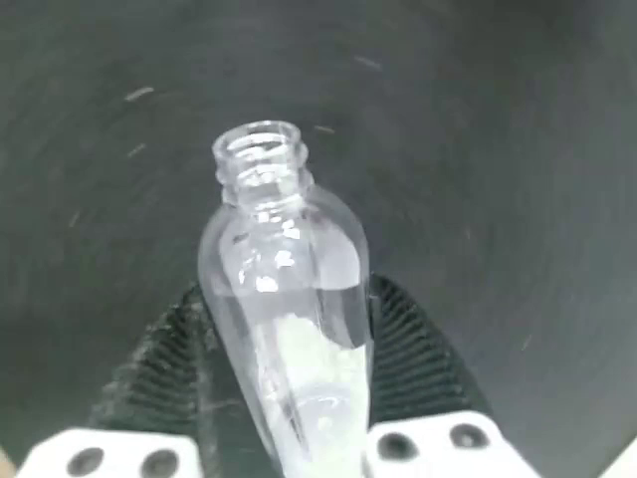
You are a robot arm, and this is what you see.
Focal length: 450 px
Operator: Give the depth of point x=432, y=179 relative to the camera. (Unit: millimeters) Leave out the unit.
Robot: 148
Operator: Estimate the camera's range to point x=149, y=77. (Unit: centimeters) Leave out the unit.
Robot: 11.1
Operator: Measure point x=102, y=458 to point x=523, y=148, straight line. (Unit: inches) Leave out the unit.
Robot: 5.8
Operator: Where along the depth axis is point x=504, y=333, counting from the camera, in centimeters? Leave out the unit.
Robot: 18.7
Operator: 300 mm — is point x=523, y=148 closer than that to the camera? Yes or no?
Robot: yes
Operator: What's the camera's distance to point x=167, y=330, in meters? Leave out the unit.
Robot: 0.106
